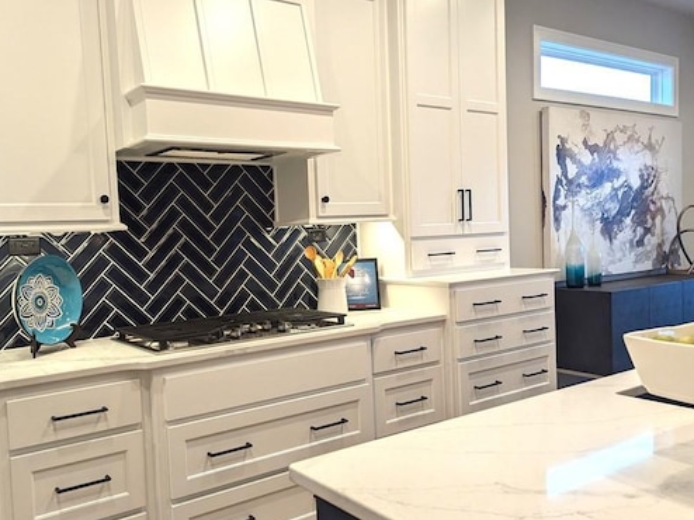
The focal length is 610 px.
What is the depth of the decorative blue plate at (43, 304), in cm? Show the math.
Opposite edges: (35, 257), (35, 354)
Actual size ≈ 36.3 cm
Apparent size = 354 - 257 = 97 px
Depth = focal length * actual size / apparent size = 610 * 36.3 / 97 = 228.3 cm
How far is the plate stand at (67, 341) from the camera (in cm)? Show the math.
Opposite edges: (30, 346), (78, 333)
Actual size ≈ 19.5 cm
Apparent size = sqrt((78 - 30)^2 + (346 - 333)^2) = 50 px
Depth = focal length * actual size / apparent size = 610 * 19.5 / 50 = 237.9 cm
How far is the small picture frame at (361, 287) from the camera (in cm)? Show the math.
Opposite edges: (361, 258), (364, 310)
Actual size ≈ 26.5 cm
Apparent size = sqrt((364 - 361)^2 + (310 - 258)^2) = 52 px
Depth = focal length * actual size / apparent size = 610 * 26.5 / 52 = 310.9 cm
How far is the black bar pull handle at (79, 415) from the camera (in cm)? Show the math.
Opposite edges: (50, 419), (108, 409)
Actual size ≈ 19.2 cm
Apparent size = sqrt((108 - 50)^2 + (419 - 409)^2) = 59 px
Depth = focal length * actual size / apparent size = 610 * 19.2 / 59 = 198.5 cm
